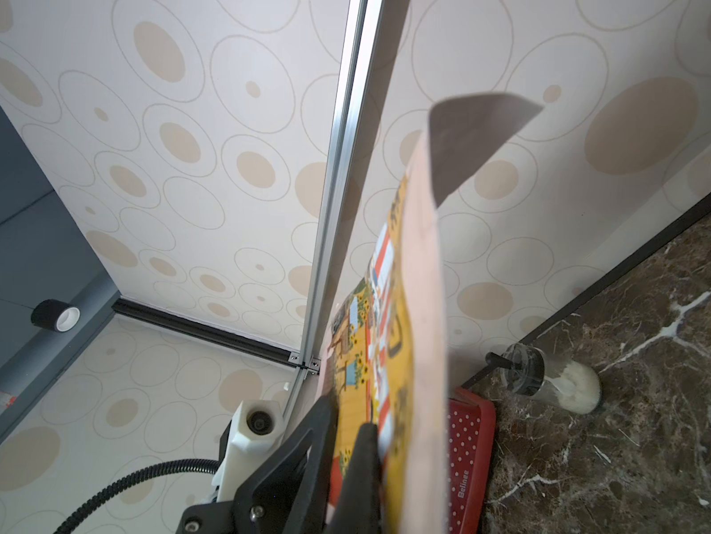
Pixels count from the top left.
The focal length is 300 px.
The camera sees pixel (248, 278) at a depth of 68.6 cm.
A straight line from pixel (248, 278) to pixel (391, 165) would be 42.2 cm long.
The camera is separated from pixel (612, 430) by 33.8 cm.
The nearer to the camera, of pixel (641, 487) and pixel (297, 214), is pixel (641, 487).
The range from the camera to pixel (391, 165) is 41.7 cm.
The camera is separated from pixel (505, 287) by 52.7 cm.
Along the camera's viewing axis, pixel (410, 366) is 7.5 cm out.
